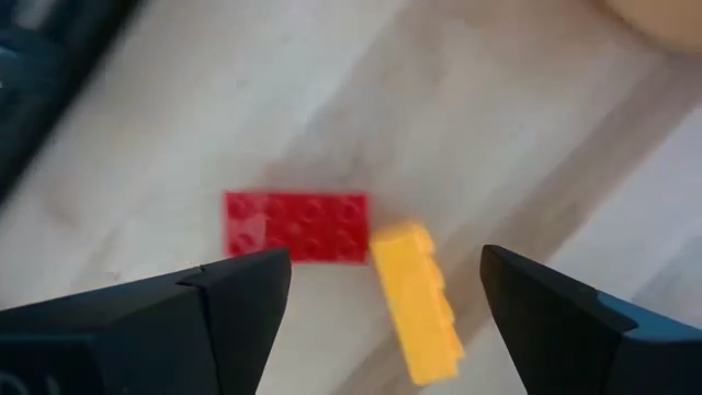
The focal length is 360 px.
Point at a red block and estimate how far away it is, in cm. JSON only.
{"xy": [296, 226], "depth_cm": 14.6}
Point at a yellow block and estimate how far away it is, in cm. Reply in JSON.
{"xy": [415, 302], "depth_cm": 13.7}
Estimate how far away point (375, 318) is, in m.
0.16
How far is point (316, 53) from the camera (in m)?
0.15
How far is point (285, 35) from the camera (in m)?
0.15
